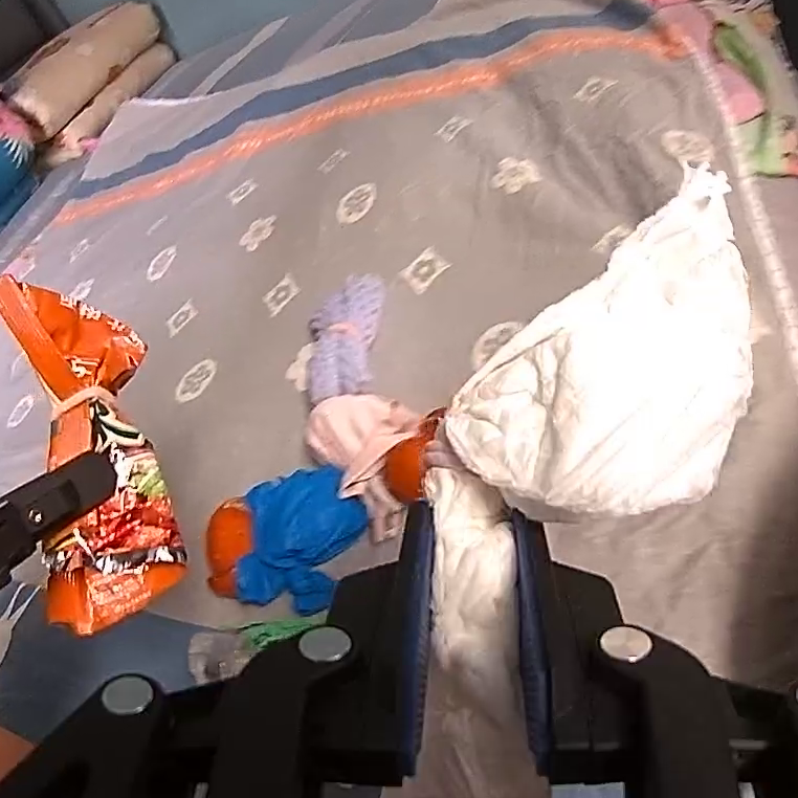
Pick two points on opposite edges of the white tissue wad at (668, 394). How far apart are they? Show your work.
Actual size ~ 4.1 cm
Endpoints: (569, 295), (725, 452)
Size in pixels = sqrt((725 - 569)**2 + (452 - 295)**2) = 221 px
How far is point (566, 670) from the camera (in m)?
0.075
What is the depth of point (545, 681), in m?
0.074
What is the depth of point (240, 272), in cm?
62.9
